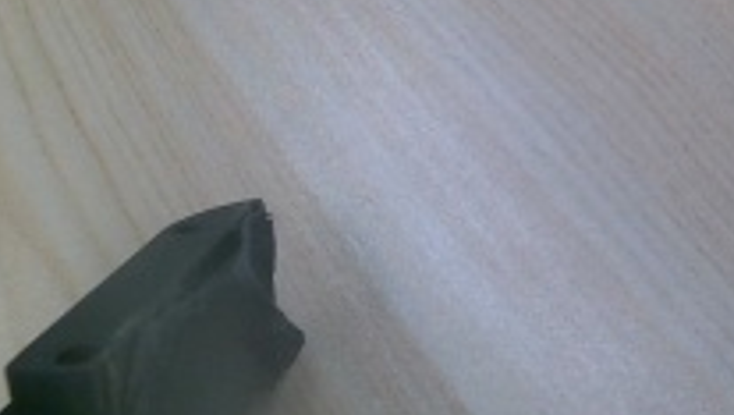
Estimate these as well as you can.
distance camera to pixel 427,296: 10.8 centimetres
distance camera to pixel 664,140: 11.3 centimetres
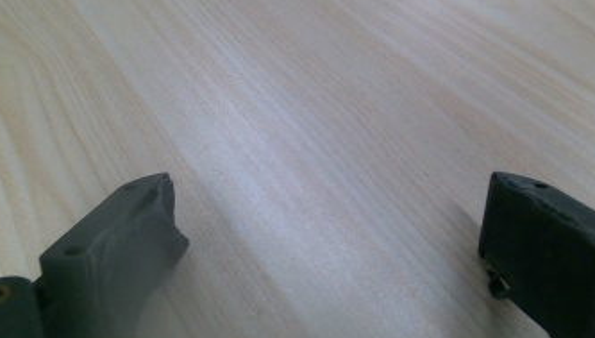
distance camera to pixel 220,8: 15.1 centimetres
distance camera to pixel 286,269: 10.1 centimetres
